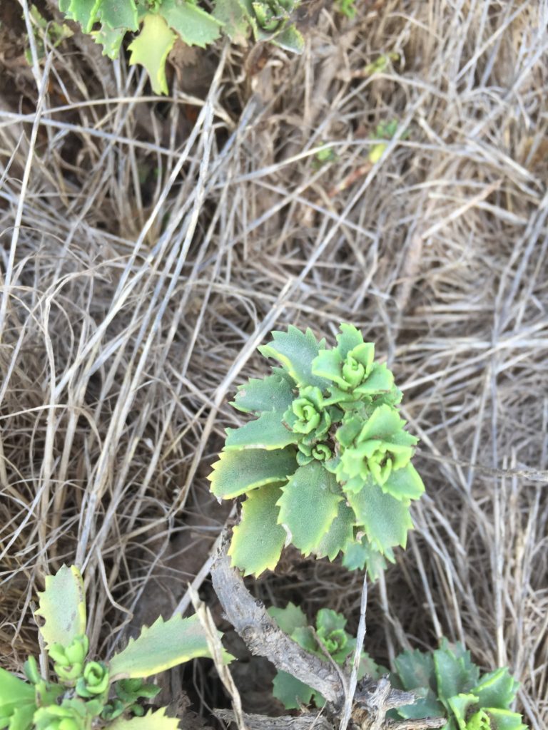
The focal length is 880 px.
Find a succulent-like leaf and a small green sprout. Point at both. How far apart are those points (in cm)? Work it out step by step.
Succulent-like leaf: at (160, 648), depth ≈ 28.2 cm
Small green sprout: at (318, 455), depth ≈ 29.0 cm
Offset across the image ≈ 8.0 cm
Depth offset = 29.0 − 28.2 = 0.8 cm
Straight-line distance = √(offset across the image² + depth offset²) = √(8.0² + 0.8²) = 8.0 cm
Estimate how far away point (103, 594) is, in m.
0.340
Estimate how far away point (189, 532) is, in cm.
37.7
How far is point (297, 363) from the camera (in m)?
0.301
